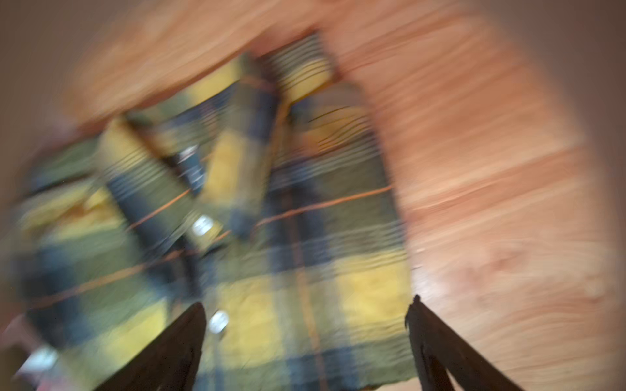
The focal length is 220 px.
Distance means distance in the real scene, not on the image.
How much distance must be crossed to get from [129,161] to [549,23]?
0.332m

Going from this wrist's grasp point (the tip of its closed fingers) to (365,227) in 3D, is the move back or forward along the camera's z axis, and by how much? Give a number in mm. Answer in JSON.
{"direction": "forward", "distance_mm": 69}

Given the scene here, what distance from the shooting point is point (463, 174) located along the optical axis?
170mm

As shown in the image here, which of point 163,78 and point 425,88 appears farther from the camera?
point 163,78

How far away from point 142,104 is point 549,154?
0.353m

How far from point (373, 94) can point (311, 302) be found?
16.4 cm

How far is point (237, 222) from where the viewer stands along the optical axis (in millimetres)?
180

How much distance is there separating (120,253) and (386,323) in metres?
0.222

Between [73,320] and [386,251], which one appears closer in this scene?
[386,251]

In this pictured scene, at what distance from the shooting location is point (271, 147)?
0.587 feet

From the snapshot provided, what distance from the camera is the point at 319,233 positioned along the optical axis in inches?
6.84

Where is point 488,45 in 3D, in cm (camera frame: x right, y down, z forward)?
(13.3, -10.1, 16.0)

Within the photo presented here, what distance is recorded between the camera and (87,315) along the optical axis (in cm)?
19.0

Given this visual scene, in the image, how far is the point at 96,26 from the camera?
0.746 feet

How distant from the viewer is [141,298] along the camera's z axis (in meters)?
0.185

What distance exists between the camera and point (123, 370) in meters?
0.062

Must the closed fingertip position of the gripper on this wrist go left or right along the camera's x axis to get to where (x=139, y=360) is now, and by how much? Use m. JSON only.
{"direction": "left", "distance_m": 0.050}

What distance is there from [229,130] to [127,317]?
0.173 meters

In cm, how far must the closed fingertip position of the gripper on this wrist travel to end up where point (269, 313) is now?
9.9

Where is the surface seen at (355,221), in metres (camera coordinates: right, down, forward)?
(0.036, 0.020, 0.166)

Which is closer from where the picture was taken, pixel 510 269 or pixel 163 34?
pixel 510 269

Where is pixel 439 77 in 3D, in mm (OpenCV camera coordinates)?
(102, -82, 168)

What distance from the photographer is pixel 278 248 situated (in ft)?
0.590

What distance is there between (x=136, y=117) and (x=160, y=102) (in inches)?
1.04

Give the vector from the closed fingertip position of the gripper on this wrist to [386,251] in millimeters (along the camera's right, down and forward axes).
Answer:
(57, -10, 65)
